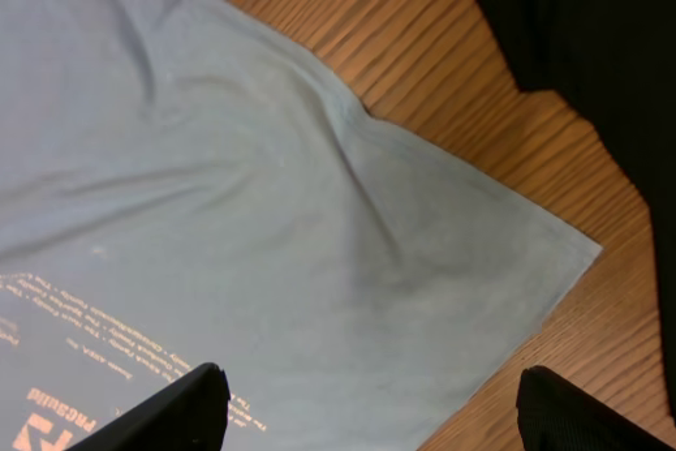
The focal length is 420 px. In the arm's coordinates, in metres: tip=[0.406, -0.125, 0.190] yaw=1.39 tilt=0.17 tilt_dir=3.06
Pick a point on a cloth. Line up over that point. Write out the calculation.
Cloth: pixel (209, 220)
Going straight down, the gripper lands at: (378, 211)
Offset right in the image ≈ -0.116 m
Offset up in the image ≈ -0.009 m
Image right, in the arm's axes = (cos(yaw), sin(yaw)) = (cos(1.39), sin(1.39)) = (0.180, 0.984)
Image up, in the arm's axes = (-sin(yaw), cos(yaw)) = (-0.984, 0.180)
Move = offset right × image right + offset up × image up = -0.116 × (0.180, 0.984) + (-0.009) × (-0.984, 0.180) = (-0.012, -0.116) m
New position = tip + move = (0.406, -0.125) + (-0.012, -0.116) = (0.394, -0.241) m
Distance to move = √((-0.012)² + (-0.116)²) = 0.117 m
Lined up already (within 0.02 m)? 0.117 ≥ 0.02, so no
